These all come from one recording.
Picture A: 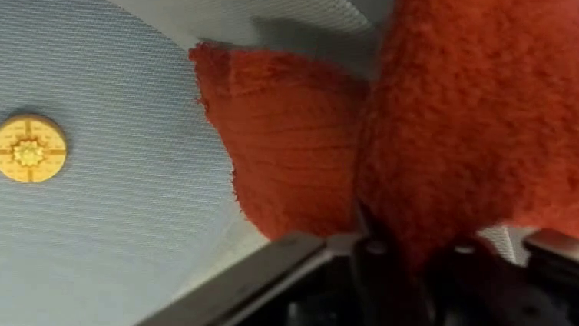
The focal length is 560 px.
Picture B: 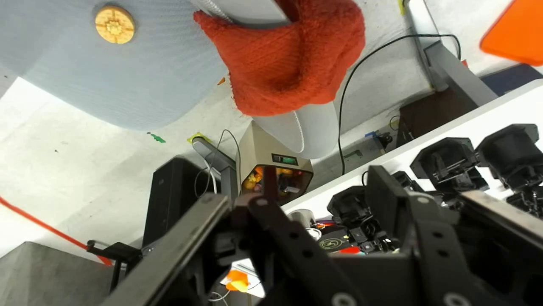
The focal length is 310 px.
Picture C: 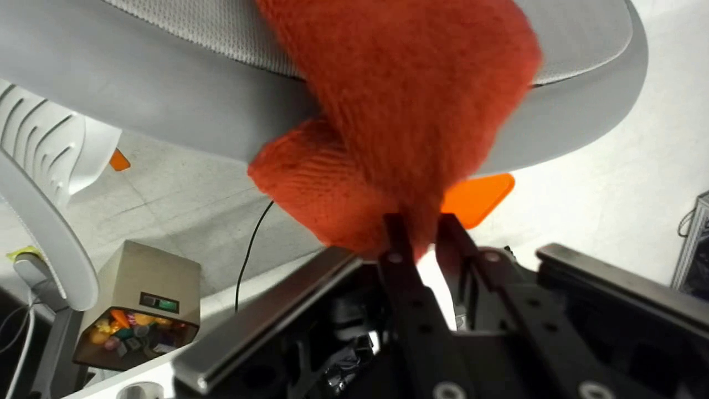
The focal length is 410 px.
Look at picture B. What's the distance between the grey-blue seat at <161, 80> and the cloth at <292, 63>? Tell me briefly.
About 58.7 cm apart.

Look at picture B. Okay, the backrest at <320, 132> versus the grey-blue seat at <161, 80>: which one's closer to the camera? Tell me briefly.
The backrest.

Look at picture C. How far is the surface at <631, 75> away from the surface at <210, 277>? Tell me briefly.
Roughly 149.2 cm.

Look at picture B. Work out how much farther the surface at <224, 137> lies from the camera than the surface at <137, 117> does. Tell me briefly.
70.2 cm behind.

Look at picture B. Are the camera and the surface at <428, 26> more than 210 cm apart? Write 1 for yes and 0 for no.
0

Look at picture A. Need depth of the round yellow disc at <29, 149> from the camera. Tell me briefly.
61.1 cm, roughly.

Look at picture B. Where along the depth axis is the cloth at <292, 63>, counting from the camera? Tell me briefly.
About 26.1 cm from the camera.

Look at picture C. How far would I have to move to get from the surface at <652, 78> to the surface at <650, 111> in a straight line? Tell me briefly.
The distance is about 14.5 cm.

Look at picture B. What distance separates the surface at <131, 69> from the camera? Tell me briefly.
The camera is 73.3 cm from the surface at <131, 69>.

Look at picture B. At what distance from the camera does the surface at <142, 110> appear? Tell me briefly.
Its depth is about 82.3 cm.

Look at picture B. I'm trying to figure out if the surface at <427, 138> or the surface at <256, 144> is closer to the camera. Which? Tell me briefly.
It looks like the surface at <427, 138> is nearer.

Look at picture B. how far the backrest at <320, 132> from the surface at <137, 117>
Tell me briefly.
Straight line: 65.1 cm.

